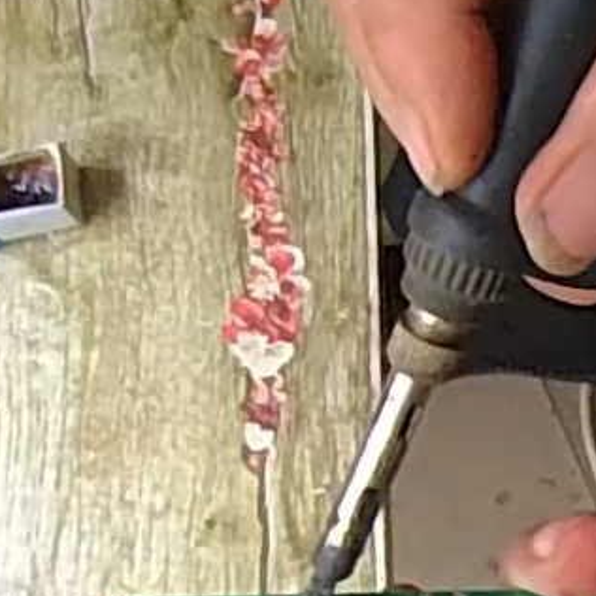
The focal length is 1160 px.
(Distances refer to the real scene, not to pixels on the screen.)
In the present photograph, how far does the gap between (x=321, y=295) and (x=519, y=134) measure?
0.15m

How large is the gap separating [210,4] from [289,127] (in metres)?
0.05

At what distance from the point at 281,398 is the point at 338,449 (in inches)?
0.80

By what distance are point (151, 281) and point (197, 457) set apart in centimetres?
5.0

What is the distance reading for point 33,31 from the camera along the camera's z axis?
0.35 meters

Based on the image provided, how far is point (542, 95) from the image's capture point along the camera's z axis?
17.1 cm

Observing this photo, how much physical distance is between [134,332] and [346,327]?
58mm

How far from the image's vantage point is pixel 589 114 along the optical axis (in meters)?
0.17

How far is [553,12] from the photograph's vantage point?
0.17 metres

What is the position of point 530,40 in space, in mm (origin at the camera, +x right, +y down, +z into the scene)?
(35, -39, 170)

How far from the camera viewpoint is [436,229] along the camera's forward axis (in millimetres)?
183

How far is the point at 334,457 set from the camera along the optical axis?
0.30 m

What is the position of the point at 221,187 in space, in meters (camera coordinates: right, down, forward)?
(-0.021, -0.031, 0.329)

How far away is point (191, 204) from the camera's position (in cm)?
32.9

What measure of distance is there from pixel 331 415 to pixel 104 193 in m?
0.09

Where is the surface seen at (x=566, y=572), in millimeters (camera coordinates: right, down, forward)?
(49, 49, 214)

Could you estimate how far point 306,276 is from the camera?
0.32m

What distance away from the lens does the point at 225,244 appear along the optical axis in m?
0.32
